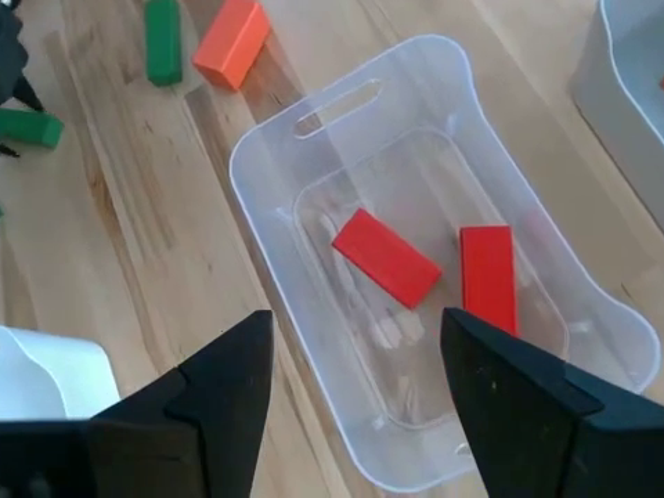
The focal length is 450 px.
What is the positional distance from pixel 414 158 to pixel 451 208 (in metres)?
0.043

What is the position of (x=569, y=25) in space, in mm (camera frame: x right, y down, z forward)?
(158, -149, 301)

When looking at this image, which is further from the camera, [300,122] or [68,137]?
[68,137]

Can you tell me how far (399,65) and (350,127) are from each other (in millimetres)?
64

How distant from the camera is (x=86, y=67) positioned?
15.14 inches

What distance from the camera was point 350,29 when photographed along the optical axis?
33.6cm

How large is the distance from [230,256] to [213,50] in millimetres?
151

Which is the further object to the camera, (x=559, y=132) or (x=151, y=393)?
(x=559, y=132)

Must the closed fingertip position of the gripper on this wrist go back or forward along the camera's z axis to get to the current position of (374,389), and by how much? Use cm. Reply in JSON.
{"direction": "forward", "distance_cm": 17.0}

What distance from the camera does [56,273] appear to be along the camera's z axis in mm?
348

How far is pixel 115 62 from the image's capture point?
0.378 metres

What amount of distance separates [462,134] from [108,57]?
1.008ft

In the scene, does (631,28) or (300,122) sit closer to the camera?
(300,122)

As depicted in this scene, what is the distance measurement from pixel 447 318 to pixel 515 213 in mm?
192

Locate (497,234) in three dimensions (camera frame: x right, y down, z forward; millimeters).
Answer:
(97, -9, 266)

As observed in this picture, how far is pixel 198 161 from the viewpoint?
0.341 m

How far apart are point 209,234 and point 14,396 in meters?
0.195

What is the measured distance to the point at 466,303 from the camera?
0.260m

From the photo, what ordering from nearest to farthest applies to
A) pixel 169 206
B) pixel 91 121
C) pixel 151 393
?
pixel 151 393
pixel 169 206
pixel 91 121

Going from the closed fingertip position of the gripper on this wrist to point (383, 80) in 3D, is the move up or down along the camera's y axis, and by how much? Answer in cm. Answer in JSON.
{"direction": "up", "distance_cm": 11.5}

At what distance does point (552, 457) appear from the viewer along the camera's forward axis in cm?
6.4

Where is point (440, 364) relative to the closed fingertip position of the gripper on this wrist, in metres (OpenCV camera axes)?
(0.059, 0.052, 0.166)

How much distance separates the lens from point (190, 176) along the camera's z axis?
0.339 m

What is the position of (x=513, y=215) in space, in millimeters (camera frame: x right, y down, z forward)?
(110, -21, 275)

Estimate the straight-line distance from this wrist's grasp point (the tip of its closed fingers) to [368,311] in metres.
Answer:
0.183

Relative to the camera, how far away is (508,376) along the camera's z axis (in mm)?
76

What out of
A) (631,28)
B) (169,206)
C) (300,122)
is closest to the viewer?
(300,122)
